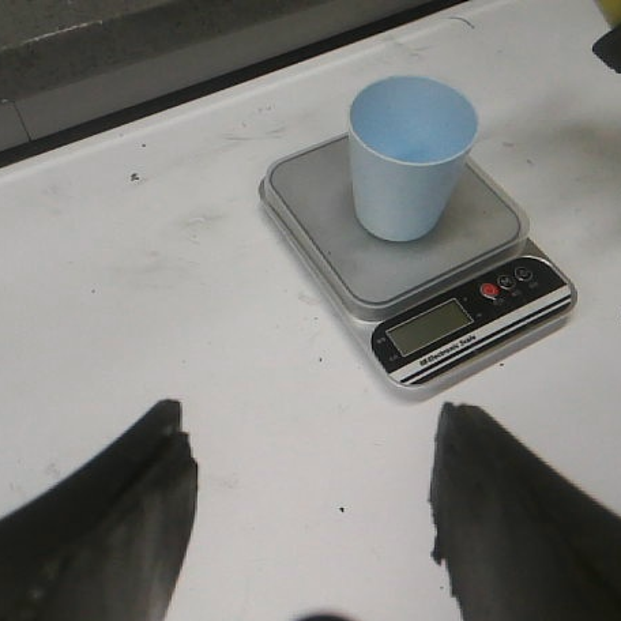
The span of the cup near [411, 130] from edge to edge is seven centimetres.
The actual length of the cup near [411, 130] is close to ten centimetres.
